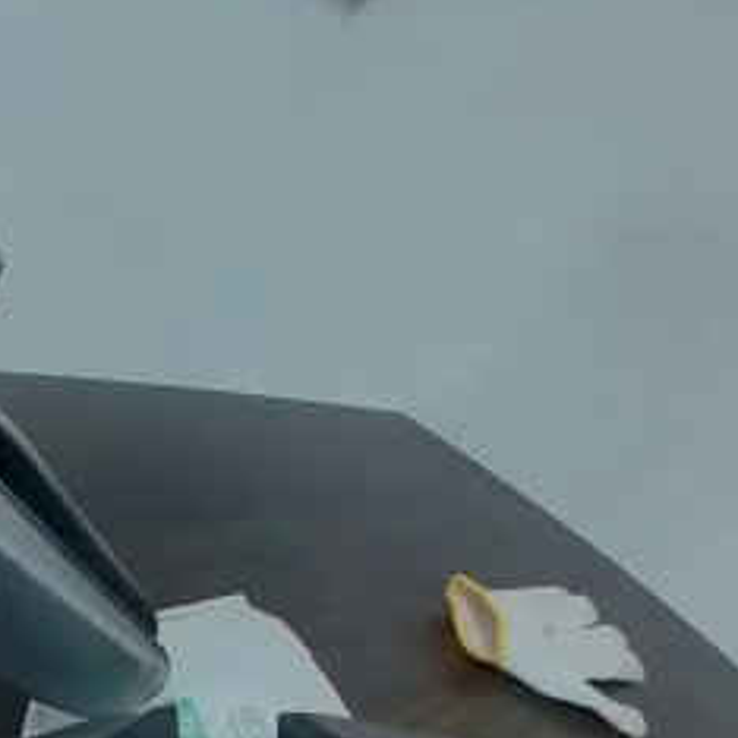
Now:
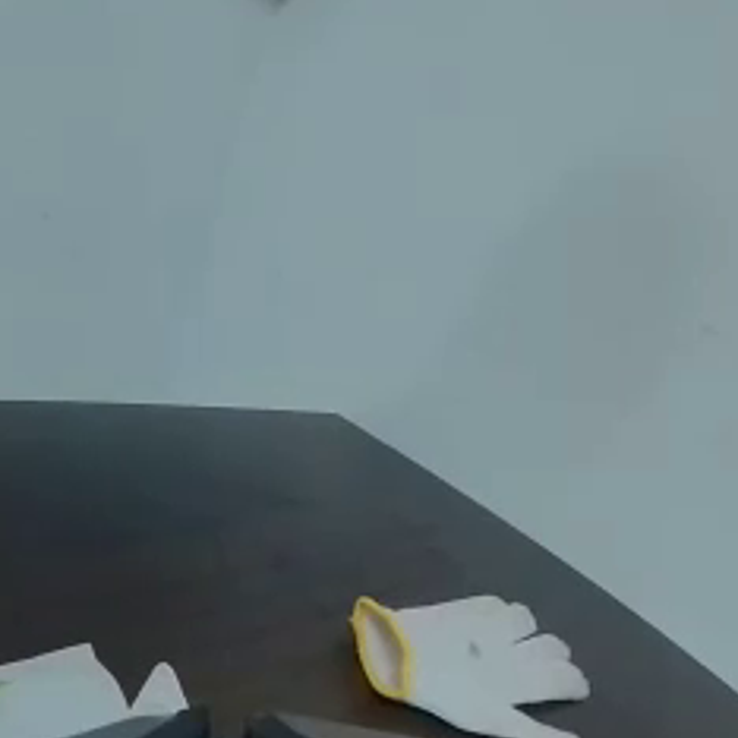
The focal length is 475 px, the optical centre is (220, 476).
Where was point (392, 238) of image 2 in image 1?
[464, 244]
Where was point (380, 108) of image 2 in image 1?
[454, 118]
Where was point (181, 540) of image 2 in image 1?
[286, 517]
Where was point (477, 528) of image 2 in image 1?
[539, 526]
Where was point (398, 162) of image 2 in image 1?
[472, 171]
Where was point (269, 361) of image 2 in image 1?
[334, 357]
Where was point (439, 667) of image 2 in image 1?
[523, 641]
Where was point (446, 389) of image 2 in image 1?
[511, 393]
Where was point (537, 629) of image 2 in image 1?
[599, 619]
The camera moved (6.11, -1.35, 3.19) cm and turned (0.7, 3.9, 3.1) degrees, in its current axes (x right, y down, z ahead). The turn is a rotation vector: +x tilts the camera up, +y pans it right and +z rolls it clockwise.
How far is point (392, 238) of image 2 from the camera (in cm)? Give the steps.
Match in image 1: (464, 244)
Lens distortion: too large to triangulate
Estimated depth: about 72.2 cm
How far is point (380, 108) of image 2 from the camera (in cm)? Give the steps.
Match in image 1: (454, 118)
Lens distortion: too large to triangulate
Estimated depth: about 71.2 cm
